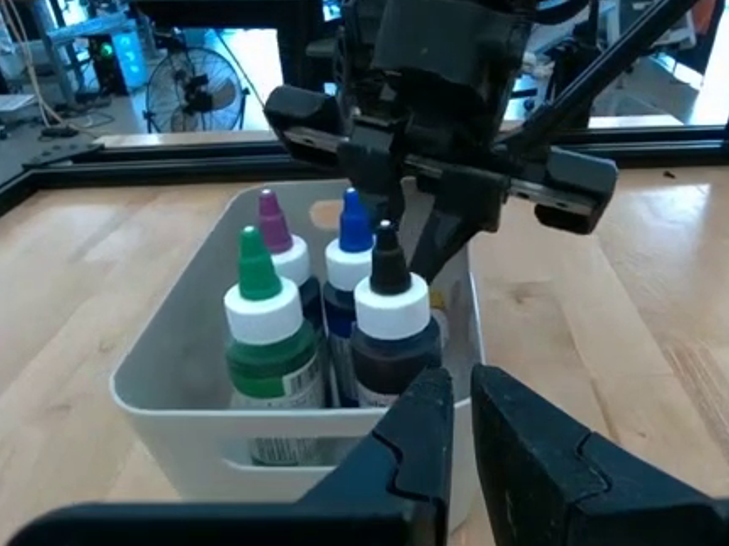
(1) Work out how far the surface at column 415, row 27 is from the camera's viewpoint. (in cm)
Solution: The camera is 23.4 centimetres from the surface at column 415, row 27.
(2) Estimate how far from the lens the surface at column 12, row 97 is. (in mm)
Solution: The camera is 3761 millimetres from the surface at column 12, row 97.
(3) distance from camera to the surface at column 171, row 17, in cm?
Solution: Somewhere near 103.2 centimetres.
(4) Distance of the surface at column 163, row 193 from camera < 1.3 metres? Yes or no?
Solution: yes
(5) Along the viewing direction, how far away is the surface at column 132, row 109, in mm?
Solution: The camera is 3763 millimetres from the surface at column 132, row 109.
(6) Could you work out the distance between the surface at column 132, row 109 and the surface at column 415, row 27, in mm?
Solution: 3979 millimetres
